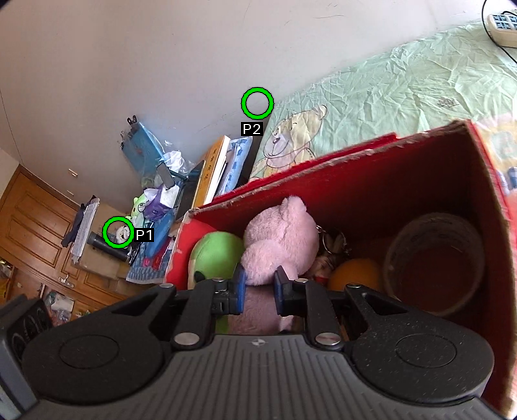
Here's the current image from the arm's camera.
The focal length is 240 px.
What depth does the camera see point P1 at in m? Point P1 is at a depth of 0.97 m.
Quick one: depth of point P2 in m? The camera is separated from point P2 by 0.62 m.
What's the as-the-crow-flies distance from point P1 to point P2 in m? Measured point to point, point P1 and point P2 are 0.83 m apart.
